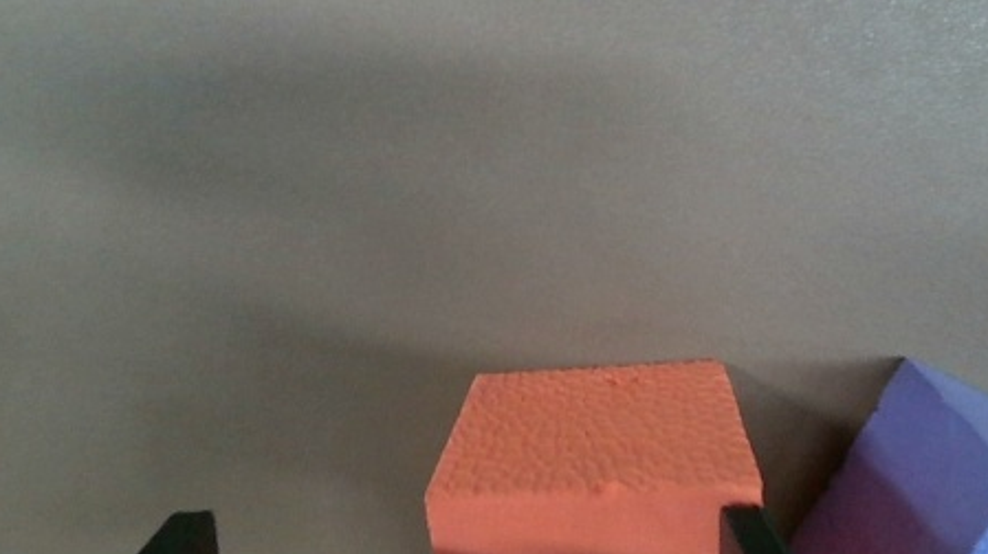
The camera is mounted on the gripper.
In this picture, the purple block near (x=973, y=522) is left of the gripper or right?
right
